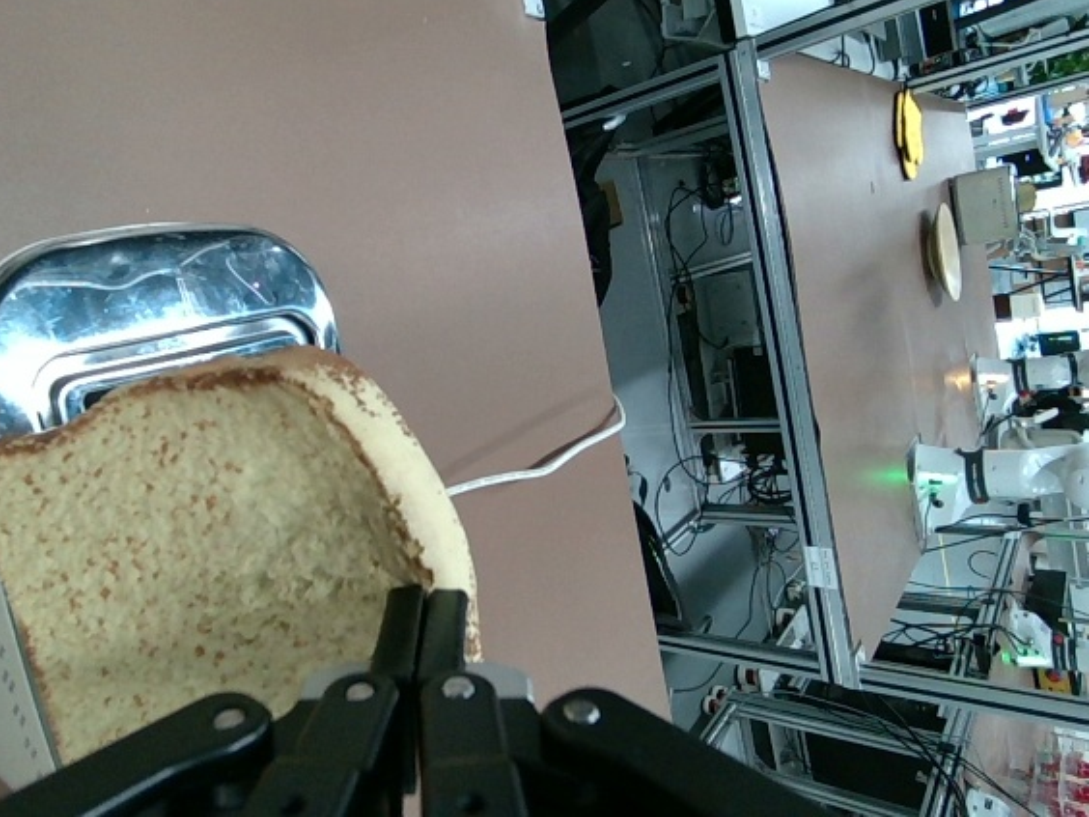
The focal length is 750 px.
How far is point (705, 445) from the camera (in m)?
2.379
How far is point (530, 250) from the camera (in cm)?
74.2
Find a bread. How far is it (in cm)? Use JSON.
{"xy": [203, 537], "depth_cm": 18.6}
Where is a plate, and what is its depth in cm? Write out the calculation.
Pixel: (941, 246)
Edge pixels: (944, 203), (944, 288)
Size in the image = 288 - 203 = 85 px
Physical size ~ 24.9 cm
Distance from the camera = focal length * physical size / size in the image = 750 * 24.9 / 85 = 219.7 cm
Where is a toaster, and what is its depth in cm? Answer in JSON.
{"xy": [78, 315], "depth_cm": 25.8}
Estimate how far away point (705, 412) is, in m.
2.382
